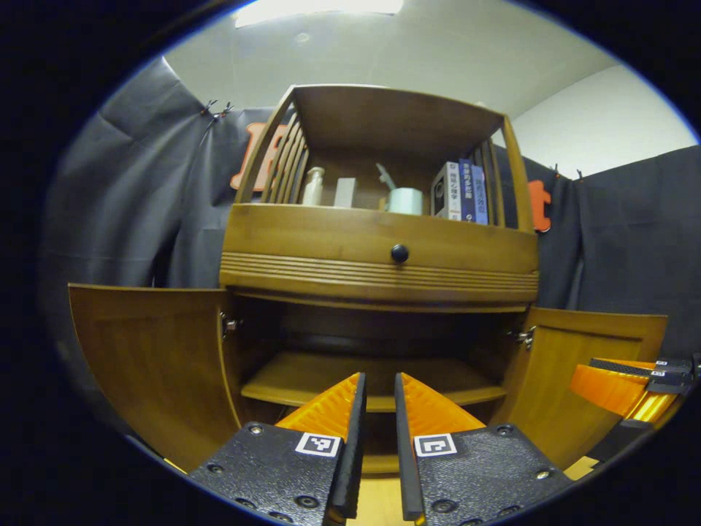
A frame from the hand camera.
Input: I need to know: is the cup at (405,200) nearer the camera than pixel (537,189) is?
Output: Yes.
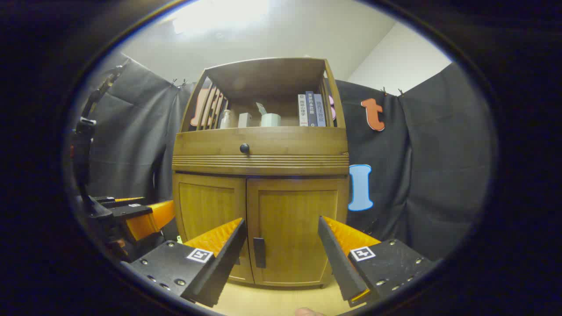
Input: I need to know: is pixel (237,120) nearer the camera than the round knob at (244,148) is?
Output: No.
